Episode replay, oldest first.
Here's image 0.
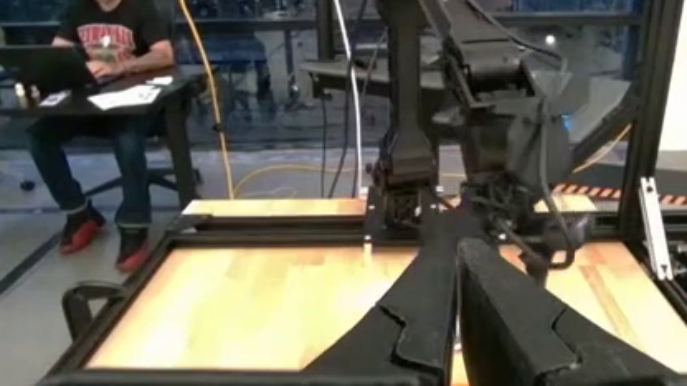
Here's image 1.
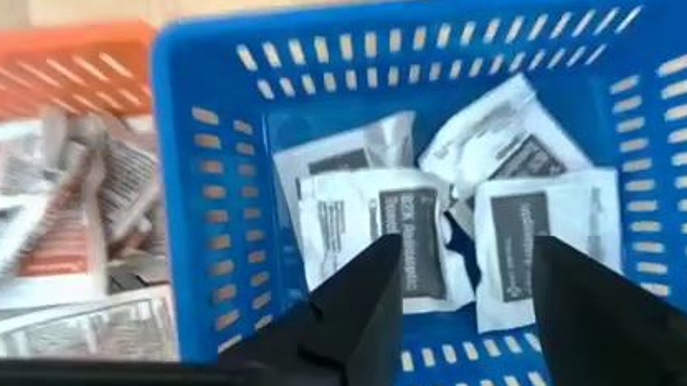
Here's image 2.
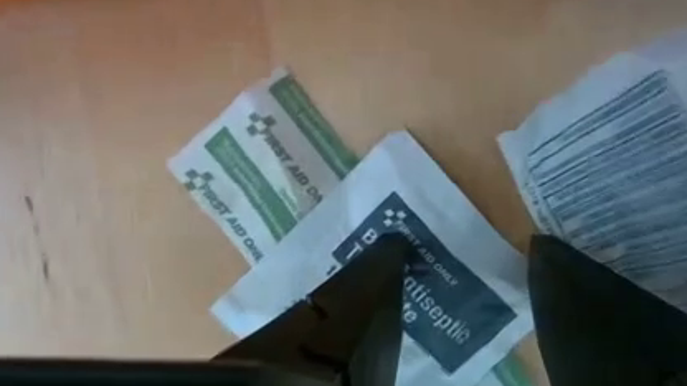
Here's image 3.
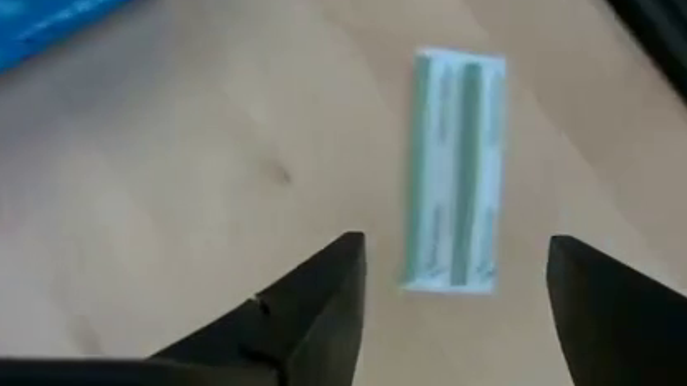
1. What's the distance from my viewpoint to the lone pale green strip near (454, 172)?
approx. 0.21m
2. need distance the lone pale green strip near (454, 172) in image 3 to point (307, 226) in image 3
approx. 0.06m
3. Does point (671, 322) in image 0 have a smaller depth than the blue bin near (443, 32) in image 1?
nope
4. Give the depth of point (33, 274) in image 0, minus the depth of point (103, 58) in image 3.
2.23m
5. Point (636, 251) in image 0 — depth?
approx. 0.73m
